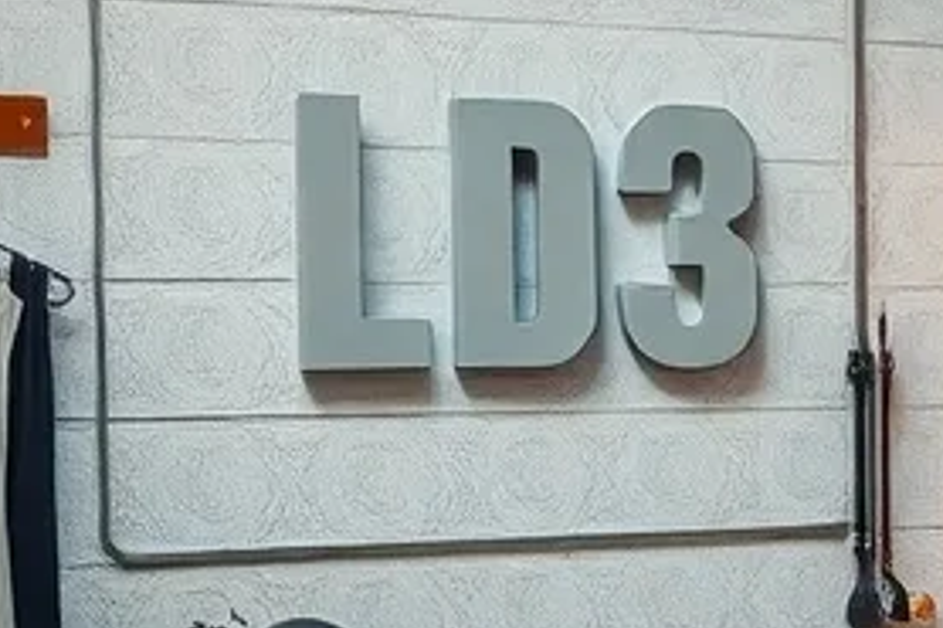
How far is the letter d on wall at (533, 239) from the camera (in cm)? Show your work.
Edge pixels: (520, 99), (523, 376)
Real size ≈ 39.5 cm
Size in pixels = √((523 − 520)² + (376 − 99)²) = 277 px
Focal length ≈ 2760 px
Depth = focal length × real size / size in pixels = 2760 × 39.5 / 277 = 393.6 cm
